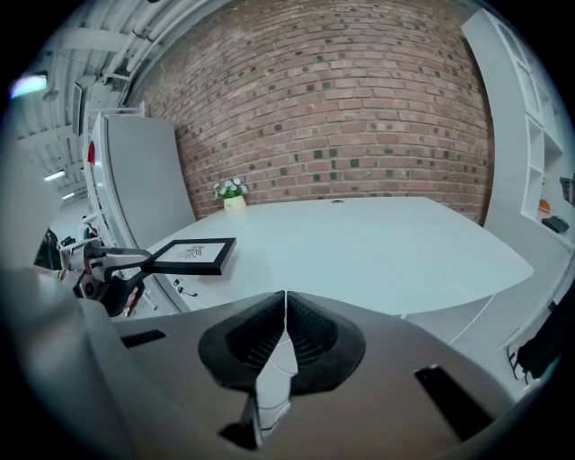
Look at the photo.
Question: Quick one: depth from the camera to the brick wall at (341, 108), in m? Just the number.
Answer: 0.503

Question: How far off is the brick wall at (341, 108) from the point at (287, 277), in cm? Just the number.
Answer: 76.5

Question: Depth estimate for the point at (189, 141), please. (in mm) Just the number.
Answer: 796

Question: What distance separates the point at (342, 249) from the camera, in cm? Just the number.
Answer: 28.1

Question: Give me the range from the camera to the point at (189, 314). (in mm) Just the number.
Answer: 61

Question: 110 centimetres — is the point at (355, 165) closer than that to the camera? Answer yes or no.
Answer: Yes

